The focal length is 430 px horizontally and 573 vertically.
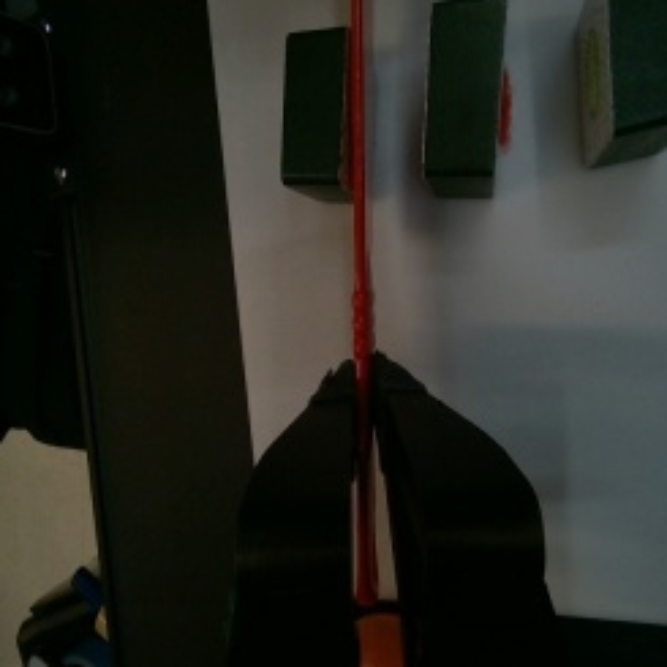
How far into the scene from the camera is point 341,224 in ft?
0.57

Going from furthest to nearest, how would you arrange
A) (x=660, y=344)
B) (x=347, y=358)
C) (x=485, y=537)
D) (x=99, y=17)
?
(x=99, y=17) → (x=347, y=358) → (x=660, y=344) → (x=485, y=537)

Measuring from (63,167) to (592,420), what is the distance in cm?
26.5

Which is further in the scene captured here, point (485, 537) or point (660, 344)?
point (660, 344)

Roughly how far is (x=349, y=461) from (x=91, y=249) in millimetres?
199

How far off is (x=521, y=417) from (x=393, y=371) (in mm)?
63

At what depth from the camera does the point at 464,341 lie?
161 millimetres

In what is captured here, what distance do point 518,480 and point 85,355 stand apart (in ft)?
0.77

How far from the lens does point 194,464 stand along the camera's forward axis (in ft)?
0.70

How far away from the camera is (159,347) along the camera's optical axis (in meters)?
0.21

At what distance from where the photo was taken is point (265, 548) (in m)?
0.07

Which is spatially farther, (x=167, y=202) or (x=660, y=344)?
(x=167, y=202)

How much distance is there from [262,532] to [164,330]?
6.29 inches

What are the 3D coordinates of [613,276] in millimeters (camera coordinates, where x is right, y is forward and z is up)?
(95, 141, 15)

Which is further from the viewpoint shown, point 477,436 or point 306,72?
point 306,72

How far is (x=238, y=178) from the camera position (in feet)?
0.61

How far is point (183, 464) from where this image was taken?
0.708 feet

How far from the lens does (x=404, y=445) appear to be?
0.09 metres

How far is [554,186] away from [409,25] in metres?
0.07

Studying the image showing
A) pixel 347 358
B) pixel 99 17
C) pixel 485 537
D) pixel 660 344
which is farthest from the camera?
pixel 99 17

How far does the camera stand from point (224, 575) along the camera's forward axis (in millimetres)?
213

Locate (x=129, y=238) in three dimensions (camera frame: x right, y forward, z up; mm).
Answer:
(-103, 216, 36)

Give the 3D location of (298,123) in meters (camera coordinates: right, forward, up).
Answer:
(-0.012, 0.141, 0.052)
